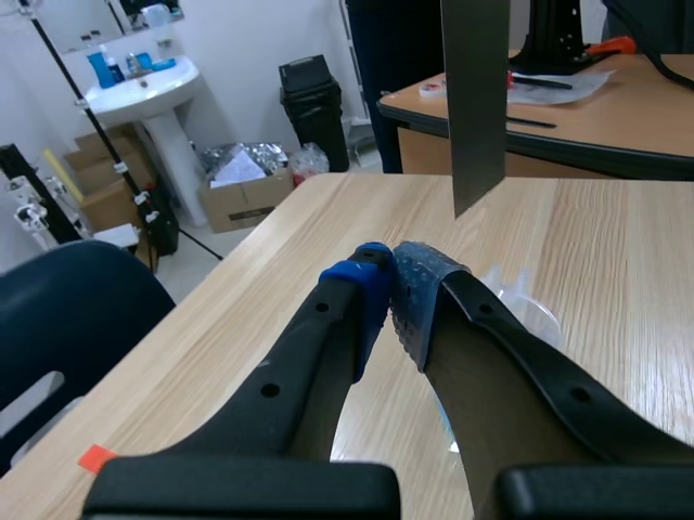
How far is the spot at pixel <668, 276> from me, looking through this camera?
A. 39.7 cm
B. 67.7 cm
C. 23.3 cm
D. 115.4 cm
A. 39.7 cm
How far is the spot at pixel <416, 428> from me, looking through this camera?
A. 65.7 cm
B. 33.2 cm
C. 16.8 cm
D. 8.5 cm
B. 33.2 cm
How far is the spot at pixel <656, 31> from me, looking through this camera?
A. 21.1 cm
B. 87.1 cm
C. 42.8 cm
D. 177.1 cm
B. 87.1 cm
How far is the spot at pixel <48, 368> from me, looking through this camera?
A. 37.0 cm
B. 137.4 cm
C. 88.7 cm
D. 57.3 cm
D. 57.3 cm
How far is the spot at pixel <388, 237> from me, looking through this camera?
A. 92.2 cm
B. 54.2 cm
B. 54.2 cm
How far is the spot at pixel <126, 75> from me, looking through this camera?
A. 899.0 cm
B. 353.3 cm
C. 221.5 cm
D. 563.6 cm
C. 221.5 cm
